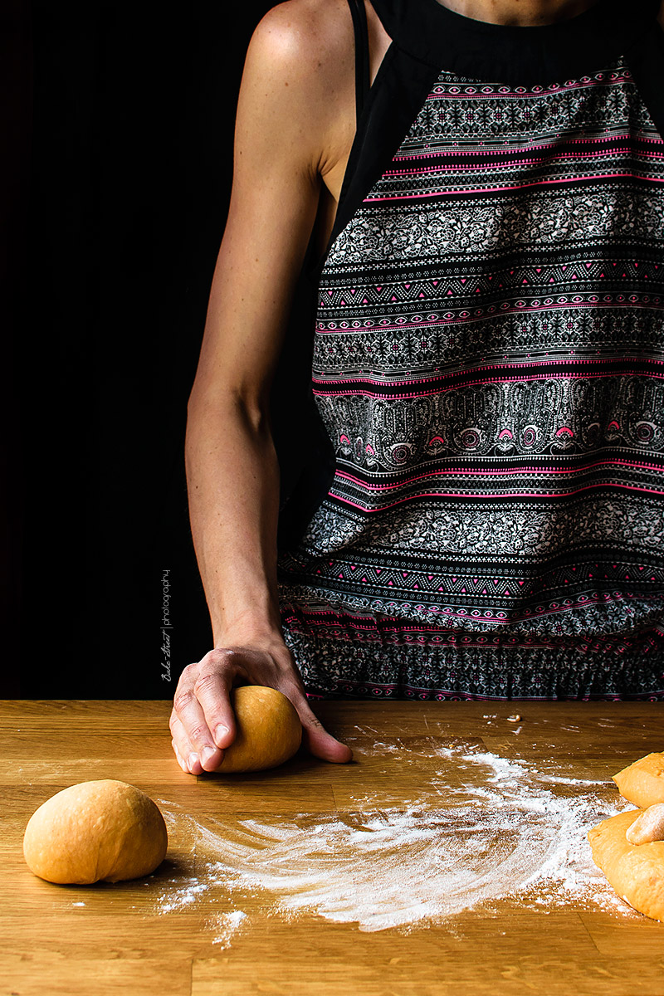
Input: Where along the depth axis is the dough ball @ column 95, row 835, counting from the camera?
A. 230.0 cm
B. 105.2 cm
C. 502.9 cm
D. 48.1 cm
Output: B. 105.2 cm
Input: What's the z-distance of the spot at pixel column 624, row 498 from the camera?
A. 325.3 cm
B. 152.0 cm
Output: B. 152.0 cm
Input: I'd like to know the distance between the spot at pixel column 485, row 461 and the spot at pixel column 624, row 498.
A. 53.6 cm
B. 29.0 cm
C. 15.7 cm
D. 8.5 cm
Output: C. 15.7 cm
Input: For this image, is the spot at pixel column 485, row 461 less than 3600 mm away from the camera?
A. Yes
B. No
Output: A. Yes
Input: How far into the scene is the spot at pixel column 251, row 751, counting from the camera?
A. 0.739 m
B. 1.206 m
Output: B. 1.206 m
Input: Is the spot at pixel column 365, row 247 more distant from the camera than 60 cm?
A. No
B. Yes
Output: B. Yes
